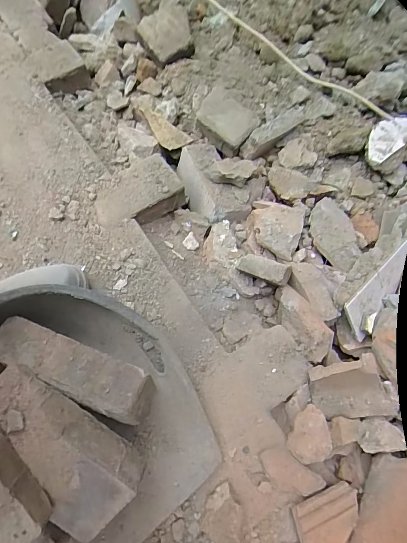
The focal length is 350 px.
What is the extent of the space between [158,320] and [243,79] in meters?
0.638

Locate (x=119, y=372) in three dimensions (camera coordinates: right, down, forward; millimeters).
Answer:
(-105, 127, 438)

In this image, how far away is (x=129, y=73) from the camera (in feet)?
3.026

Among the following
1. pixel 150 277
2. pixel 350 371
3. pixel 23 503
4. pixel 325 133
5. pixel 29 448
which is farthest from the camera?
pixel 325 133

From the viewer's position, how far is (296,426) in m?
0.489

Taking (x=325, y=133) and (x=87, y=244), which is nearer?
(x=87, y=244)

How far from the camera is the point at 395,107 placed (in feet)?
2.775

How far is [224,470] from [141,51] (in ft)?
3.237

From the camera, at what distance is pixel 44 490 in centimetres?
39.5

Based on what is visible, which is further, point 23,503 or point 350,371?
point 350,371

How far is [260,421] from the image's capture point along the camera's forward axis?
51.3cm

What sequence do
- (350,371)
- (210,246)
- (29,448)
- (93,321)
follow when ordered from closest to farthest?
(29,448), (350,371), (93,321), (210,246)

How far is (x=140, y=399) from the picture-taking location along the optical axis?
0.444 metres

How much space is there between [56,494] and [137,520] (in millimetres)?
123

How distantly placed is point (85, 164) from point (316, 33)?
0.738 meters

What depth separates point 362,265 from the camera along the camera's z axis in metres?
0.580

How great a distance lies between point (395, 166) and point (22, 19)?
3.175ft

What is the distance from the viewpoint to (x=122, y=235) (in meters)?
0.657

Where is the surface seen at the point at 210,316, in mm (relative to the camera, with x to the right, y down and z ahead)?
(12, 81, 624)

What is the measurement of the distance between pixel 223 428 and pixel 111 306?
0.805 ft

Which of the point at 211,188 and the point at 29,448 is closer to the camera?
the point at 29,448

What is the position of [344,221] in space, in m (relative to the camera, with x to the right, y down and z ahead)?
(0.286, -0.101, 0.701)

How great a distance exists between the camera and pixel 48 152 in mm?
739
